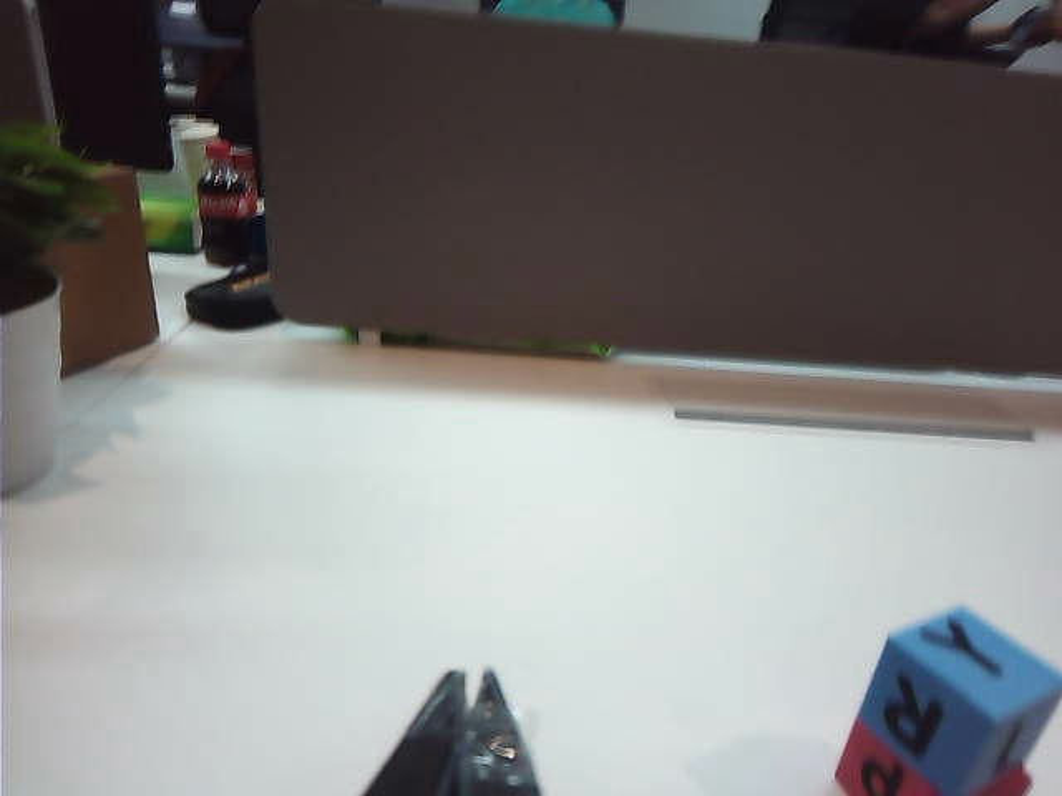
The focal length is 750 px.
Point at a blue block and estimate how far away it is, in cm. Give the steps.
Location: (959, 697)
Opposite edges: (912, 764), (1002, 633)
Apparent size = √((1002 - 912)² + (764 - 633)²) = 159 px
True size ≈ 6.8 cm
Distance from the camera = focal length · true size / apparent size = 750 · 6.8 / 159 = 32.1 cm
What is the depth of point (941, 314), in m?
0.855
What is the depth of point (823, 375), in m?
0.883
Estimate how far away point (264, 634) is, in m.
0.434
